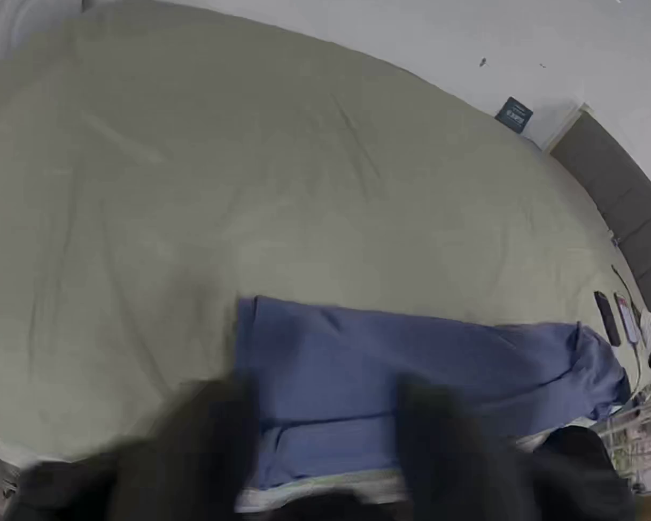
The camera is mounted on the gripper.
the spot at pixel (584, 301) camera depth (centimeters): 52.2
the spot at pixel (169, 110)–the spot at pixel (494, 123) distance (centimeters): 117.5
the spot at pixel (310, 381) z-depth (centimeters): 24.2
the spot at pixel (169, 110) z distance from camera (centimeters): 36.7
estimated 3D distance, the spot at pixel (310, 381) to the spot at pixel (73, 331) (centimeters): 20.5
